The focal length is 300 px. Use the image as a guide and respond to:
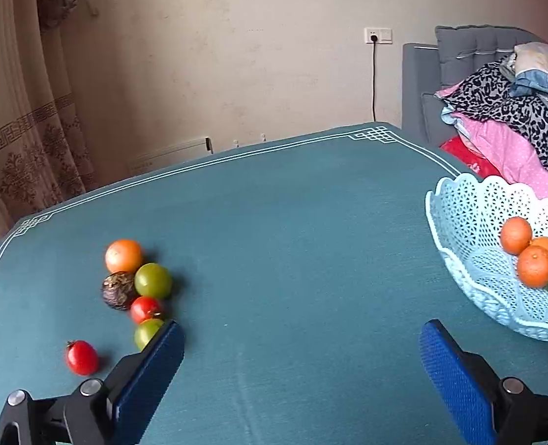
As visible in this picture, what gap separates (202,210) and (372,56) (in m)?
1.48

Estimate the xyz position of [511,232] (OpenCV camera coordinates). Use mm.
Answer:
(229, 6, 228)

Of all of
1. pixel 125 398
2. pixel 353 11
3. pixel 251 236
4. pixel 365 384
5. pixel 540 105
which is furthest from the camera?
pixel 353 11

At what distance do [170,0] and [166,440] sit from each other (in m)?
1.46

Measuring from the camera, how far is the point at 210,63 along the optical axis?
1.22 m

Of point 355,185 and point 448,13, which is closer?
point 355,185

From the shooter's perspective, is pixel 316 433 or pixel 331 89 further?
pixel 331 89

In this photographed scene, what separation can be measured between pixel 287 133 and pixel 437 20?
3.931 ft

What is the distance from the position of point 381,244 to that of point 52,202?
950 mm

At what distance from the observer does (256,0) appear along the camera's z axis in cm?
111.0

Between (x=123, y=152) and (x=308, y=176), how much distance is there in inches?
47.99

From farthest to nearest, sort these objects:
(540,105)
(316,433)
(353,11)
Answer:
1. (353,11)
2. (540,105)
3. (316,433)

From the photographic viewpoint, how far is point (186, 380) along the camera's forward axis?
0.19 meters

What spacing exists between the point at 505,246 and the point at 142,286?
0.34m

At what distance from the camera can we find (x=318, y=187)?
0.39m

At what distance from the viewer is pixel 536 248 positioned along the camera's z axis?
191 mm

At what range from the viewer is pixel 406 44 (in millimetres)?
1371

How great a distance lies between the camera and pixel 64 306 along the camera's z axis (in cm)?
25.4

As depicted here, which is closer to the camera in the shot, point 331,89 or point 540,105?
point 540,105

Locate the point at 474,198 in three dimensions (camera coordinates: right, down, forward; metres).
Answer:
(0.211, -0.029, 0.269)

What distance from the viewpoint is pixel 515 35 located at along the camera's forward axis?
1.26 metres

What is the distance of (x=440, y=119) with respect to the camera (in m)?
1.37

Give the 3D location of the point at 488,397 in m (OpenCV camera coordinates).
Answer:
(0.055, 0.045, 0.054)
